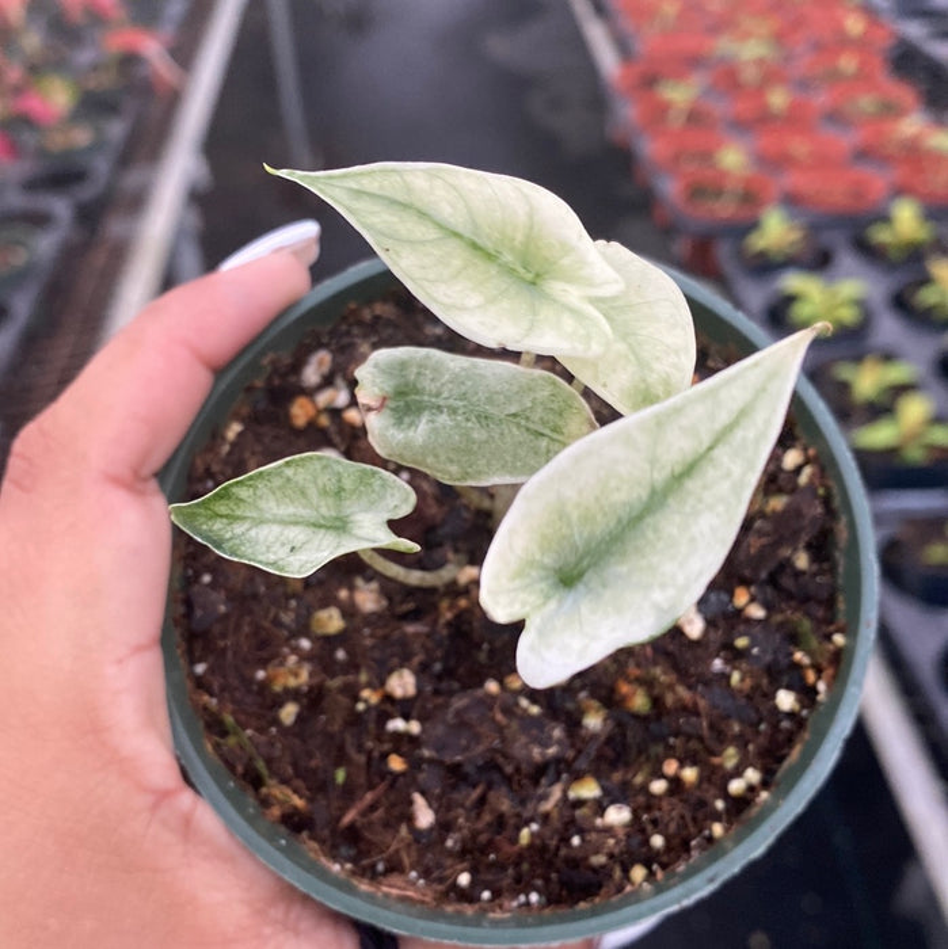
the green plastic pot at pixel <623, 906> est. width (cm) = 10.3
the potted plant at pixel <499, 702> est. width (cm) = 10.4
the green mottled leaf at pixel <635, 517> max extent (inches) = 2.1
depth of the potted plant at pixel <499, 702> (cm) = 19.9
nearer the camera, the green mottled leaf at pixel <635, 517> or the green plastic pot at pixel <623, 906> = green mottled leaf
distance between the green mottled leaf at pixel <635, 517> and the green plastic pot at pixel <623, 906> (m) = 0.062
